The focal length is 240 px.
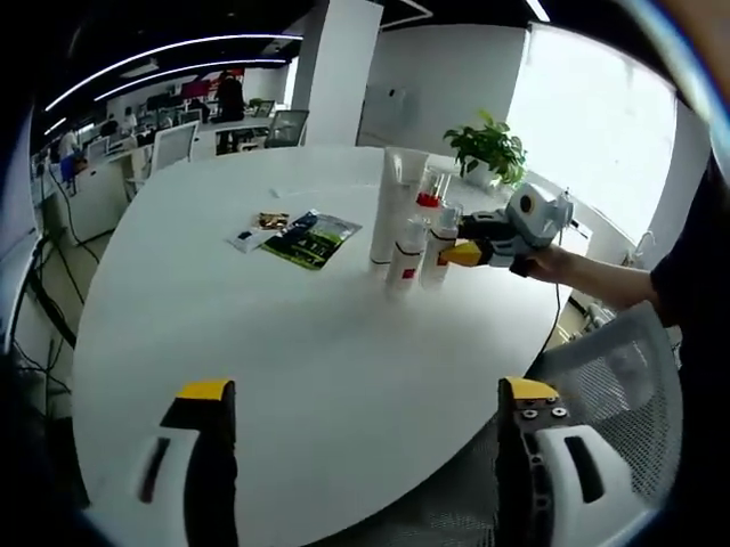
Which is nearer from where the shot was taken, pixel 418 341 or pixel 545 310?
pixel 418 341

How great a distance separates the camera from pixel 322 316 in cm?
28.3

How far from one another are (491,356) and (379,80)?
3959 millimetres

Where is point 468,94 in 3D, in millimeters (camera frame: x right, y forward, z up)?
(1117, 1993, 2038)

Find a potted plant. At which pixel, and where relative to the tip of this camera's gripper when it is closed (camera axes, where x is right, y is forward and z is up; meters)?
(491, 143), offset (0.515, 0.690, 0.603)

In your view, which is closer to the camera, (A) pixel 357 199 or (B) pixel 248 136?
(A) pixel 357 199

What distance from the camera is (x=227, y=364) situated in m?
0.208

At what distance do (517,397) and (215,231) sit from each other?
47.8 cm

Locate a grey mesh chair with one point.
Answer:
(616, 399)

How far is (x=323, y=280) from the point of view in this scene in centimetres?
33.1

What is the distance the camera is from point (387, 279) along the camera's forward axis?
31.0 centimetres

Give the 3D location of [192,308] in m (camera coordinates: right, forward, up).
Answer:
(-0.229, 0.247, -0.044)

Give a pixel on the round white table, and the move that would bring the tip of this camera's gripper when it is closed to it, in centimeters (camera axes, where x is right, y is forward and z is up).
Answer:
(262, 342), offset (-11.4, 11.4, -2.5)

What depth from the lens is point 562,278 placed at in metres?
0.281

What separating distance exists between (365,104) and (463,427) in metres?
4.101

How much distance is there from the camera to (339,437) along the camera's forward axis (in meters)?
0.178

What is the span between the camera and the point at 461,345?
28.0 centimetres

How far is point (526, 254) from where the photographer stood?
271 millimetres

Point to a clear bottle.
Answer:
(439, 245)

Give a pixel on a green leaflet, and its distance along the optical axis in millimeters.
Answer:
(310, 237), 405 millimeters

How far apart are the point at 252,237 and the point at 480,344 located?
39.3 cm

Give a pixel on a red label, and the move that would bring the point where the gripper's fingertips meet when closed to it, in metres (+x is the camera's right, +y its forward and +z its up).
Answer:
(408, 274), offset (0.050, 0.166, 0.050)

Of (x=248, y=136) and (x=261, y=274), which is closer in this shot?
(x=261, y=274)
